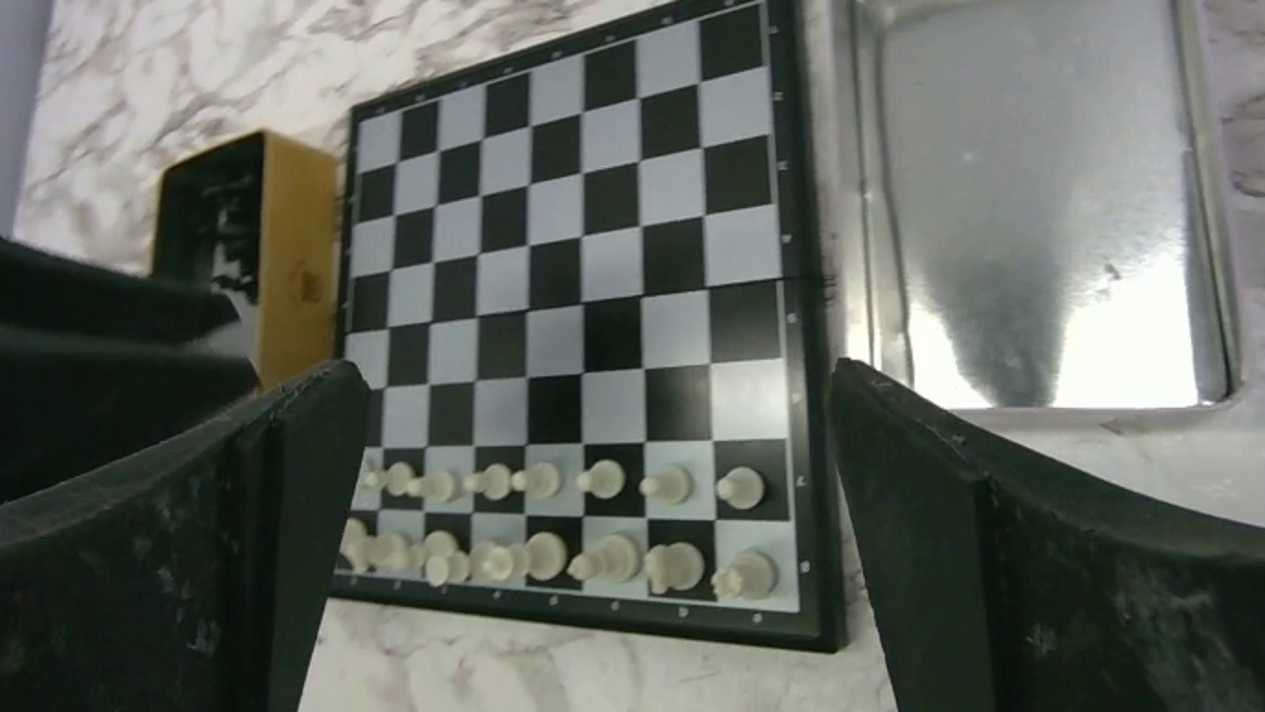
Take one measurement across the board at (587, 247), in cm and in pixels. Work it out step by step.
Actual size ≈ 28.0 cm
Opposite edges: (587, 32), (587, 626)
Size in the image = 626 − 32 = 594 px
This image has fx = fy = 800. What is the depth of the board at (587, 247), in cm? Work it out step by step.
Depth = focal length × actual size / size in the image = 800 × 28.0 / 594 = 37.7 cm
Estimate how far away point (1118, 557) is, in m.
0.062
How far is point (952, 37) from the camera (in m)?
0.324
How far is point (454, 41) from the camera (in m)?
0.477
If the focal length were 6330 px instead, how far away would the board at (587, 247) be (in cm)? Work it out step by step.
Depth = focal length × actual size / size in the image = 6330 × 28.0 / 594 = 298.4 cm
